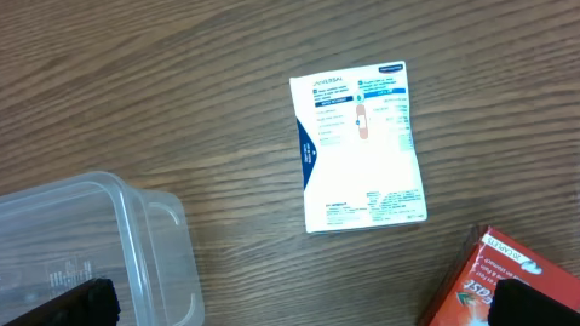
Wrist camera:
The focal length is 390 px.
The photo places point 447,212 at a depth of 28.6 centimetres.
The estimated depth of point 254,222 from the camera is 31.0 centimetres.
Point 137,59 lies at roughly 34.0 centimetres from the camera.
